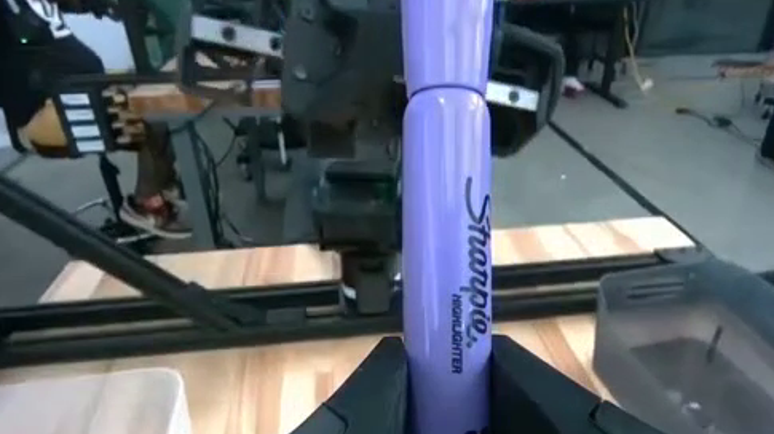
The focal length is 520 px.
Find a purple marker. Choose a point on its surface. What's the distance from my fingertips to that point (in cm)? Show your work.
Where the fingertips would meet: pixel (457, 364), depth ≈ 10.9 cm
Purple marker: pixel (446, 295), depth ≈ 9.3 cm
Ahead = object depth - fingertip depth = 9.3 - 10.9 = -1.6 cm
Right of the fingertips ≈ -0.4 cm
Down from the fingertips ≈ -1.5 cm
Straight-line distance = √(ahead² + right² + down²) = √((-1.6)² + (-0.4)² + (-1.5)²) = 2.2 cm
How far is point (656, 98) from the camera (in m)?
4.272
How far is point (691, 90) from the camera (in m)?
4.401
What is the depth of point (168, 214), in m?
2.068
